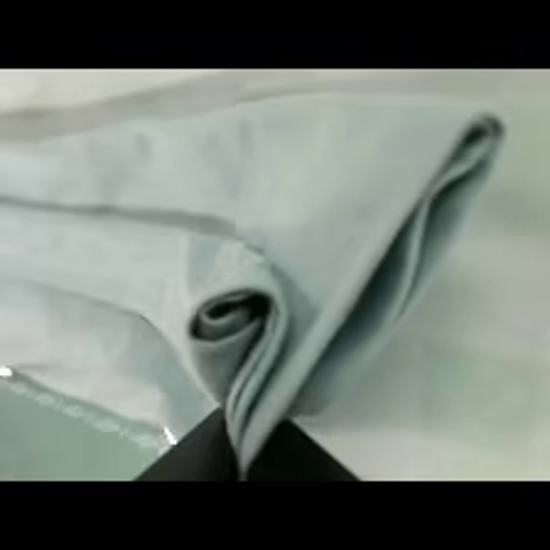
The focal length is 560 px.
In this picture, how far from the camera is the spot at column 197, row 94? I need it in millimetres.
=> 240 millimetres
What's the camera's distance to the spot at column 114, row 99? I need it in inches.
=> 10.5 inches
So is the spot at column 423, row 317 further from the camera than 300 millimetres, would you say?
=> no
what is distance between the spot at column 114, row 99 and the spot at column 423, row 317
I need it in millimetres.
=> 173 millimetres
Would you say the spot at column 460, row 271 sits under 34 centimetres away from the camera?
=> yes
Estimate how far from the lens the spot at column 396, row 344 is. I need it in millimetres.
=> 213 millimetres
